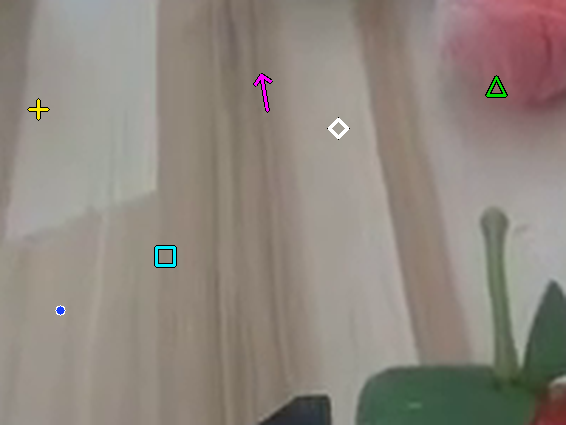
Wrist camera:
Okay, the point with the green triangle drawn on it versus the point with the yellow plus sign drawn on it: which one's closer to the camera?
the point with the green triangle drawn on it

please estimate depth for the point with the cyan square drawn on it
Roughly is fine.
about 17 cm

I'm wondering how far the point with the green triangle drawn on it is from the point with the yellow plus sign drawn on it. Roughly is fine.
about 10 cm

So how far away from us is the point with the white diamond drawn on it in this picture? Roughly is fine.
about 17 cm

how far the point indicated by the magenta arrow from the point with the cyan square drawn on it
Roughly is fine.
about 4 cm

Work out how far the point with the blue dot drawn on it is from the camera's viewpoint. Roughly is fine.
about 17 cm

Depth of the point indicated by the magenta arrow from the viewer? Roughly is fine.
about 19 cm

